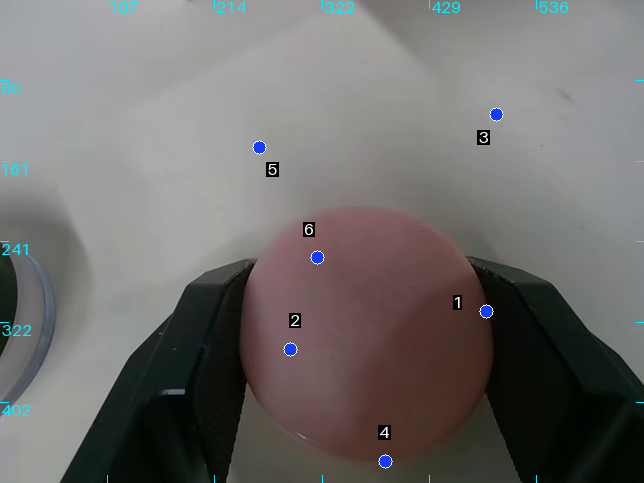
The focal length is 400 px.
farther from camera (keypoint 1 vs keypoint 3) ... keypoint 3
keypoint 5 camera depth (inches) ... 4.8
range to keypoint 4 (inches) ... 2.6
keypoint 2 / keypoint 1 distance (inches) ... 1.6
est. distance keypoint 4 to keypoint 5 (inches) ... 3.6
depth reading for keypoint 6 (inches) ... 3.2
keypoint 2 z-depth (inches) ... 2.9
